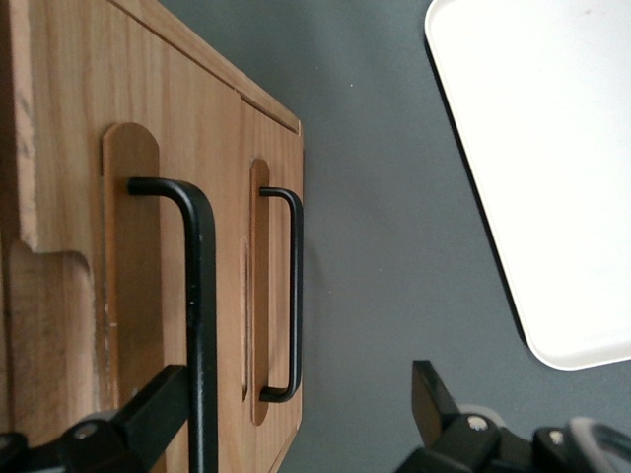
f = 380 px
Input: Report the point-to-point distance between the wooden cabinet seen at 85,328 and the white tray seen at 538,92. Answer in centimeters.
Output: 39.8 centimetres
